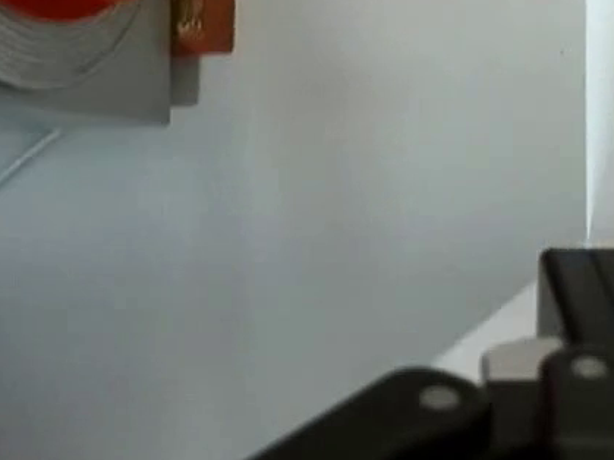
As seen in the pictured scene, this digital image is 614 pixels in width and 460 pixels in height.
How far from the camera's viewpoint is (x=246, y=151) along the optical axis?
0.967 m

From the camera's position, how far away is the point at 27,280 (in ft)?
3.432

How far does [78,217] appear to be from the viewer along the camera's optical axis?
1027 mm

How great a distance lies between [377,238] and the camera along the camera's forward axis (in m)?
0.922

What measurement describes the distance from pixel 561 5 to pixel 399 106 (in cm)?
16.1

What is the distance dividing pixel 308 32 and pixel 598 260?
0.808 m

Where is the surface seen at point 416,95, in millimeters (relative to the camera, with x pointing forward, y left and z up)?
(911, -95, 115)

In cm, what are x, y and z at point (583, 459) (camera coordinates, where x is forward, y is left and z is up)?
(10.1, -2.6, -2.2)

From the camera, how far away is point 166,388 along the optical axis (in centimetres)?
99.2

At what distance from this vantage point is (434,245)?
2.965ft

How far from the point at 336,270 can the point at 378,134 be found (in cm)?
12.4

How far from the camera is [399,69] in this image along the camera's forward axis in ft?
3.007

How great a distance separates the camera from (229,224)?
0.972m

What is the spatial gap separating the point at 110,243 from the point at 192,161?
4.37 inches

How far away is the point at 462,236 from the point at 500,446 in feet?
2.567

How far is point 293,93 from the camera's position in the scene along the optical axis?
95.2cm

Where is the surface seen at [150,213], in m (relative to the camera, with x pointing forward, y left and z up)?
(1.000, 0.142, 0.016)

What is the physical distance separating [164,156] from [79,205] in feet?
0.322
